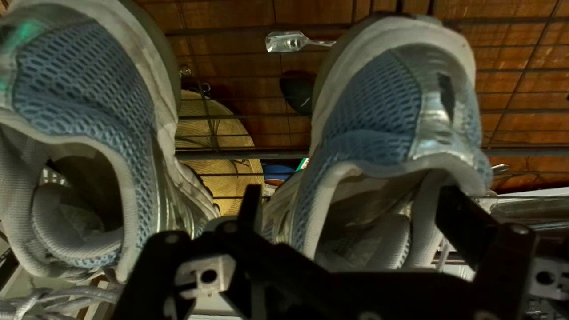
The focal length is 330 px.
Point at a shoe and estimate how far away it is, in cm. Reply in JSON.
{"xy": [398, 132], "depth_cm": 12.7}
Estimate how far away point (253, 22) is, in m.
0.495
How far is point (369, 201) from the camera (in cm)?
22.5
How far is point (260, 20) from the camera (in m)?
0.494
